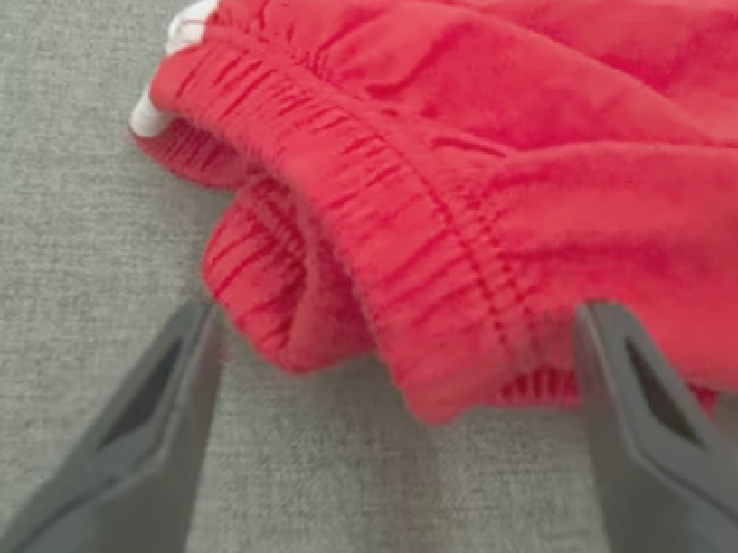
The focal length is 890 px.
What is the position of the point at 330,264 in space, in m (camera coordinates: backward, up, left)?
(-0.123, 0.002, 0.006)

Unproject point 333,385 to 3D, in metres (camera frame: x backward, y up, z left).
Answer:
(-0.148, -0.018, 0.006)

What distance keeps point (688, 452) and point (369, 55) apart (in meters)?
0.079

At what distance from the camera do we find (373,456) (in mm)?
142

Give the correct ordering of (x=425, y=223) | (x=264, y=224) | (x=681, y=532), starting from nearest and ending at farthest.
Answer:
(x=681, y=532) → (x=425, y=223) → (x=264, y=224)

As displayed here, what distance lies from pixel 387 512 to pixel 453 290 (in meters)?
0.045

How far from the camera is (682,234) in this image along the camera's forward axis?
12.8 centimetres

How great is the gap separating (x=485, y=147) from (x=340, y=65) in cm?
2.7

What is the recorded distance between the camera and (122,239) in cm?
15.7

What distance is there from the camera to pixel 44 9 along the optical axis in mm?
190

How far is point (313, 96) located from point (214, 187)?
0.045 m

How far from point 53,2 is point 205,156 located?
0.061 m

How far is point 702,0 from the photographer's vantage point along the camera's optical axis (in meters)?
0.211

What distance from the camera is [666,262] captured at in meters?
0.129

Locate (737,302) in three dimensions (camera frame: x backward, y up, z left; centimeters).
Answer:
(-13.7, -0.4, -5.7)

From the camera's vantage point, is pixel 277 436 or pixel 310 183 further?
pixel 277 436

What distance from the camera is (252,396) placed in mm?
144

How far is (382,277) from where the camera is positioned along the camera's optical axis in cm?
11.1

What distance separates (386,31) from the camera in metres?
0.135

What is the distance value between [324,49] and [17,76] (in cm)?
7.5

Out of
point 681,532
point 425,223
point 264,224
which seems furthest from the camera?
point 264,224

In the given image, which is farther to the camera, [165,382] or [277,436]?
[277,436]
